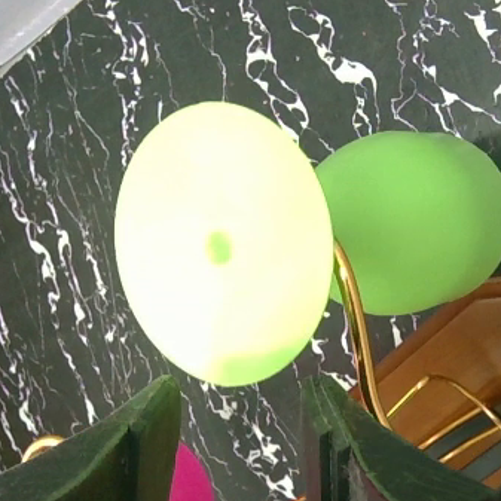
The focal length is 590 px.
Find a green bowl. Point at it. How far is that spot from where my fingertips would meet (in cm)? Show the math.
Where the fingertips would meet: pixel (239, 386), depth ~ 14.9 cm
Green bowl: pixel (418, 222), depth ~ 22.5 cm
Ahead = object depth - fingertip depth = 22.5 - 14.9 = 7.6 cm
Right of the fingertips ~ 6.5 cm
Down from the fingertips ~ -5.5 cm
Distance = sqrt(ahead**2 + right**2 + down**2) = sqrt(7.6**2 + 6.5**2 + (-5.5)**2) = 11.4 cm
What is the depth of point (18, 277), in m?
0.650
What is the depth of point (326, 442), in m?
0.109
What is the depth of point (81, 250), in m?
0.583
